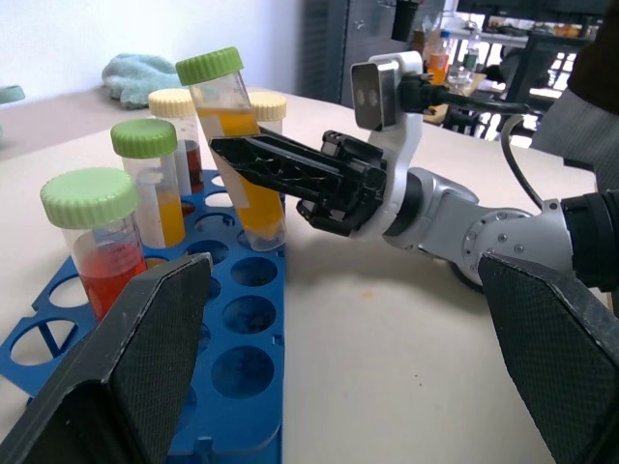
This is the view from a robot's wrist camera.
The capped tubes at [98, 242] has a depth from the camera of 155 millimetres.
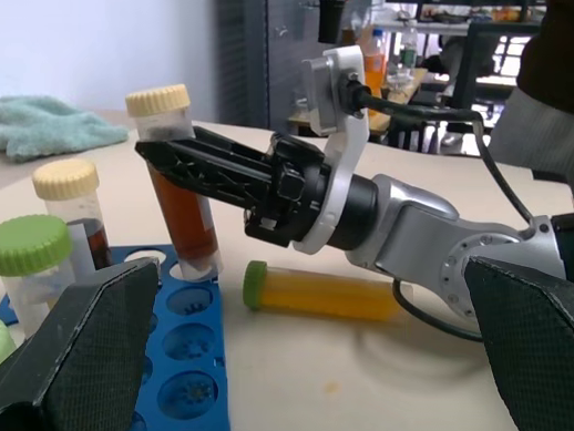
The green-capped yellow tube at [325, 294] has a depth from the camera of 303 millimetres.
